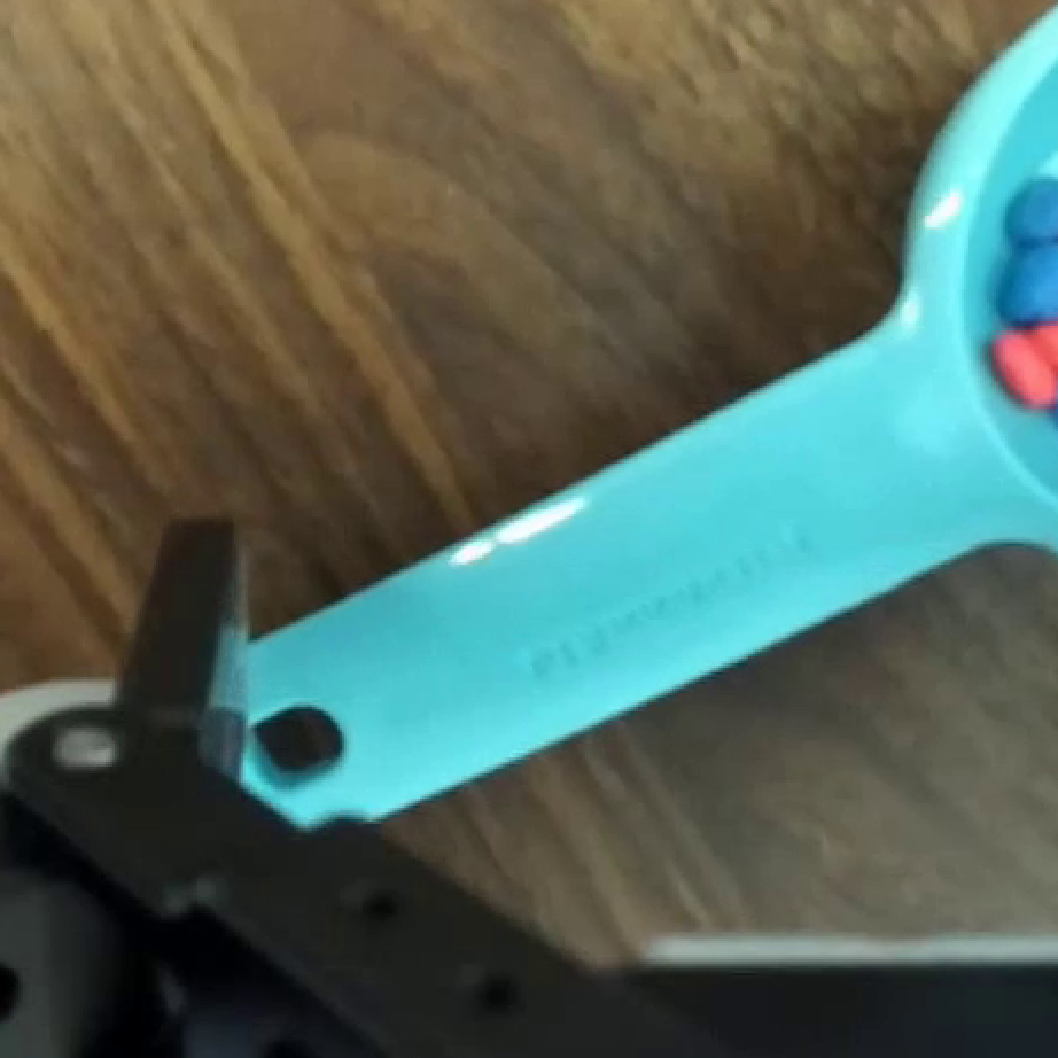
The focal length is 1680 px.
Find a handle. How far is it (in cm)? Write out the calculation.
Position in the image: (825, 489)
Endpoints: (569, 490), (664, 691)
Span in the image = sqrt((664 - 569)**2 + (691 - 490)**2) = 222 px
True span ~ 2.3 cm
Distance = focal length * true span / span in the image = 1680 * 2.3 / 222 = 17.4 cm
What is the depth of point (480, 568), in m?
0.170
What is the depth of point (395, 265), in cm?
18.2
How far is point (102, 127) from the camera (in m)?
0.178
